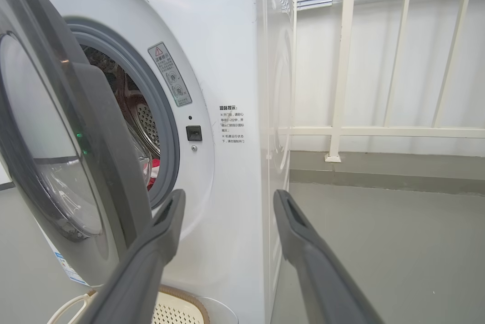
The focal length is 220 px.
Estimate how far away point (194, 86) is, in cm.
29.2
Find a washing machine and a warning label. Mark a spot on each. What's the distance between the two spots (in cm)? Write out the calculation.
Washing machine: at (128, 59), depth ~ 30.7 cm
Warning label: at (159, 52), depth ~ 28.9 cm
Offset in the image plane ~ 4.7 cm
Depth offset = 30.7 - 28.9 = 1.8 cm
Straight-line distance = sqrt(offset in the image plane**2 + depth offset**2) = sqrt(4.7**2 + 1.8**2) = 5.0 cm
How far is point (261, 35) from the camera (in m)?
0.241
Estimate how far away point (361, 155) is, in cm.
121.6
